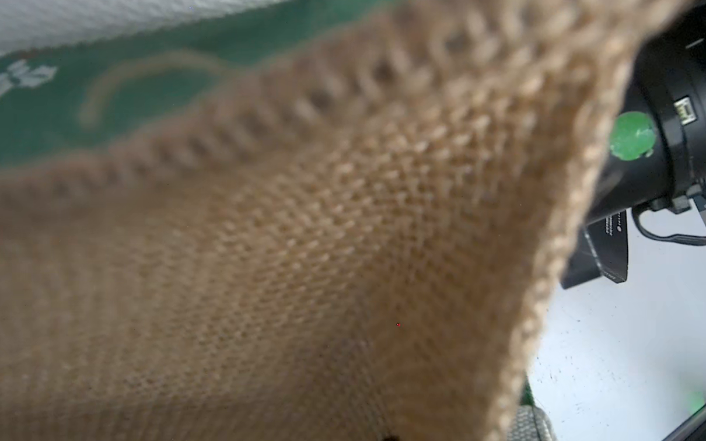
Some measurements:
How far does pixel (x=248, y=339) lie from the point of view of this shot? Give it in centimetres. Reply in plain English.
8.0 cm from the camera.

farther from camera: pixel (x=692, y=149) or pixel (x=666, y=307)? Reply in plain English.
Looks like pixel (x=666, y=307).

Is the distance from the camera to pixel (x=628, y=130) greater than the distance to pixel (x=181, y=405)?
Yes

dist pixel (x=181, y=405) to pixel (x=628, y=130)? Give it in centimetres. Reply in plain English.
About 14.5 cm.

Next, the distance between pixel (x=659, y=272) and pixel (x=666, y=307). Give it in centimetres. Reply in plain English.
They're about 4.5 cm apart.

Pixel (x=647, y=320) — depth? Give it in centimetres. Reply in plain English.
Around 43.0 cm.

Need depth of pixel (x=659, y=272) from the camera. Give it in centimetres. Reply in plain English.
The depth is 47.3 cm.

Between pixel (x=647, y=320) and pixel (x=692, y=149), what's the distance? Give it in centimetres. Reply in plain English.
~42.3 cm

